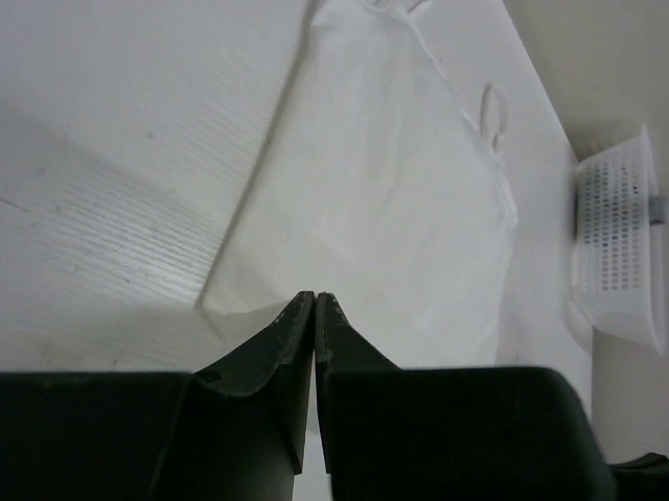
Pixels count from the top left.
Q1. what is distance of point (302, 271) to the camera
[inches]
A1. roughly 9.4in

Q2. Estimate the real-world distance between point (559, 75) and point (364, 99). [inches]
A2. roughly 20.2in

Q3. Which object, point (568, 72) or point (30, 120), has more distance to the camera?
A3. point (568, 72)

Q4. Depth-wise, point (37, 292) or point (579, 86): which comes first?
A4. point (37, 292)

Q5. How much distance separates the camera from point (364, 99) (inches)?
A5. roughly 11.5in

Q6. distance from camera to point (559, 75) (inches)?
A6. roughly 25.0in

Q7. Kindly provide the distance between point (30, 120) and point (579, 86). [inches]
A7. roughly 29.5in

